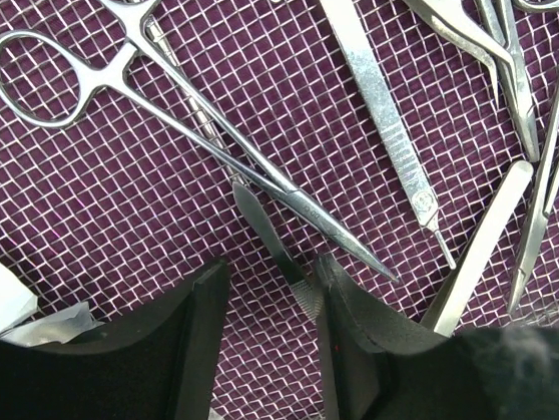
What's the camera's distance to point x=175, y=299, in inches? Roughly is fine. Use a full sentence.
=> The z-distance from the camera to point x=175, y=299 is 4 inches.
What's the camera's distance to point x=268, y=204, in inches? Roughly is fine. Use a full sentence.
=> The z-distance from the camera to point x=268, y=204 is 6 inches.
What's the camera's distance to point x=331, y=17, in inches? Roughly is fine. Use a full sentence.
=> The z-distance from the camera to point x=331, y=17 is 5 inches.
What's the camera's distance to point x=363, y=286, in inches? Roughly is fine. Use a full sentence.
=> The z-distance from the camera to point x=363, y=286 is 6 inches.
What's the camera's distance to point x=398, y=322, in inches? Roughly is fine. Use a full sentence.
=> The z-distance from the camera to point x=398, y=322 is 3 inches.
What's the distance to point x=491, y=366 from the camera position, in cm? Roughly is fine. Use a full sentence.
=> In camera coordinates, point x=491, y=366 has a depth of 3 centimetres.
